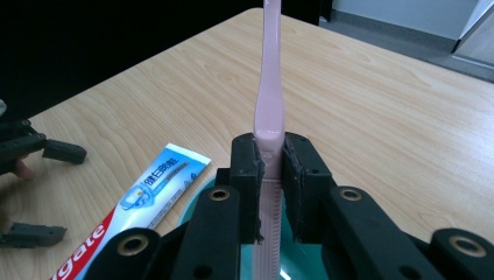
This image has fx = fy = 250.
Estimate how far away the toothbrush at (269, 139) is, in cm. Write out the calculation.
True span ≈ 1.0 cm
Edge pixels: (255, 139), (283, 140)
Apparent span = sqrt((283 - 255)^2 + (140 - 139)^2) = 28 px
Distance from the camera = focal length * true span / apparent span = 250 * 1.0 / 28 = 8.9 cm
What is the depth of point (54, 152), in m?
0.28
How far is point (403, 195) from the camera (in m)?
0.23
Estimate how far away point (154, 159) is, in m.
0.29
